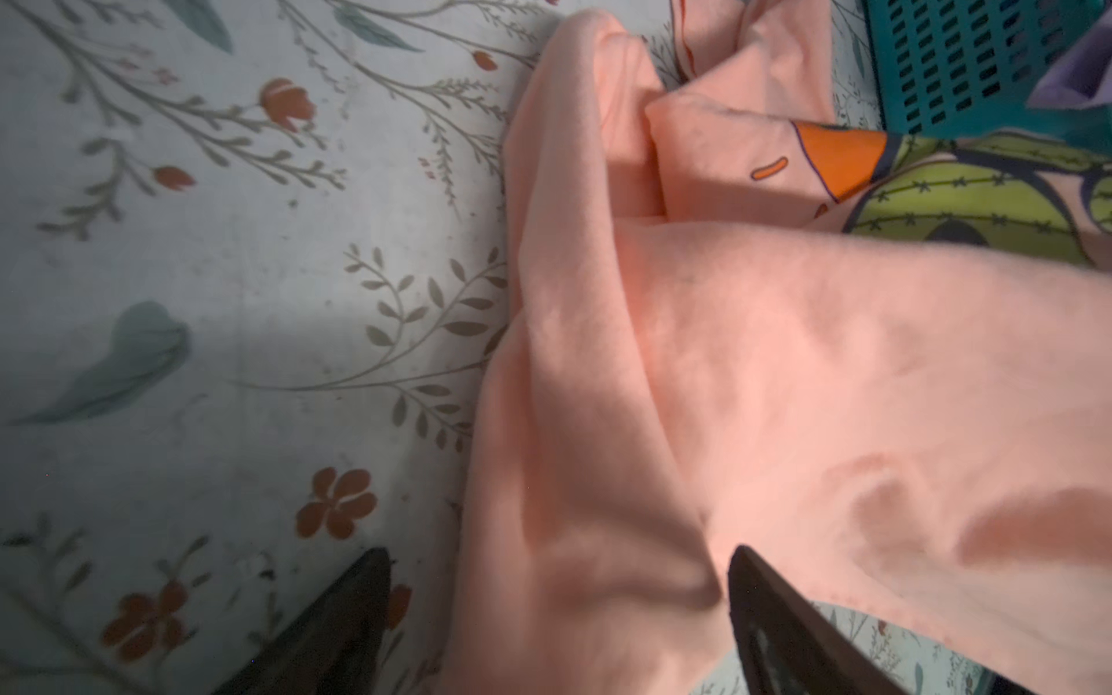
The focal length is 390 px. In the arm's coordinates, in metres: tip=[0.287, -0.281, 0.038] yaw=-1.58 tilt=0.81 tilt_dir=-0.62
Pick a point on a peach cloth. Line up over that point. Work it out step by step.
Peach cloth: pixel (840, 401)
Going straight down, the gripper lands at: (508, 546)
Error right in the image ~ 0.059 m
Error up in the image ~ 0.038 m
Image right, in the arm's axes = (cos(yaw), sin(yaw)) = (cos(-1.58), sin(-1.58)) = (-0.009, -1.000)
Image up, in the arm's axes = (-sin(yaw), cos(yaw)) = (1.000, -0.009)
Move = error right * image right + error up * image up = 0.059 * (-0.009, -1.000) + 0.038 * (1.000, -0.009) = (0.037, -0.059) m
Goal = tip + move = (0.287, -0.281) + (0.037, -0.059) = (0.324, -0.340) m
Length of the move = sqrt(0.037**2 + (-0.059)**2) = 0.070 m
Lined up before the move (within 0.02 m)? 0.070 >= 0.02, so no
